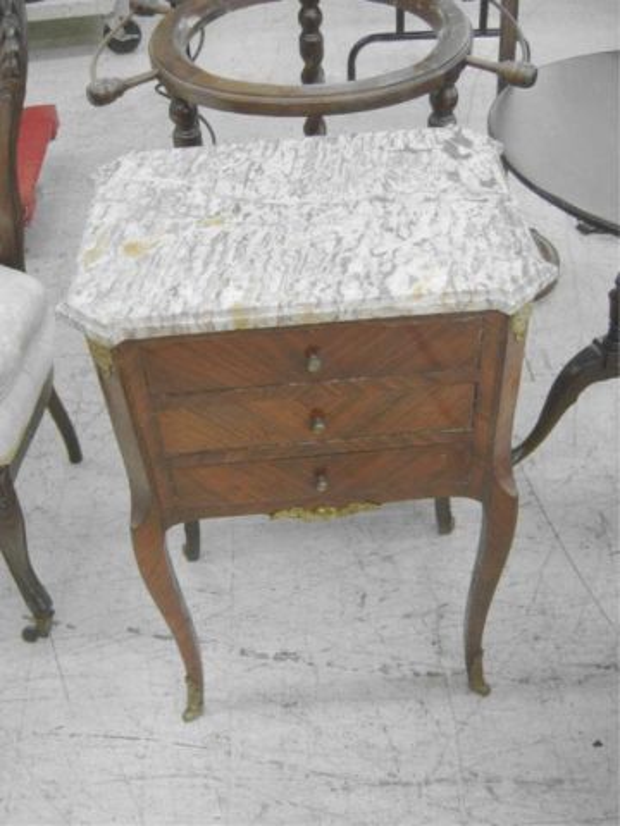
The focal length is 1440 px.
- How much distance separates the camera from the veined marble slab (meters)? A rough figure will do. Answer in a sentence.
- The veined marble slab is at a depth of 1.6 m.
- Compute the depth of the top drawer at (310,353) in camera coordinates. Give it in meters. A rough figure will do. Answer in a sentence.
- The distance from the camera to the top drawer at (310,353) is 1.5 m.
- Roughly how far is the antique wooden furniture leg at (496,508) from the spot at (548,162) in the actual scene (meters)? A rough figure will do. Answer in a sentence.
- distance from the antique wooden furniture leg at (496,508) to the spot at (548,162) is roughly 0.4 m
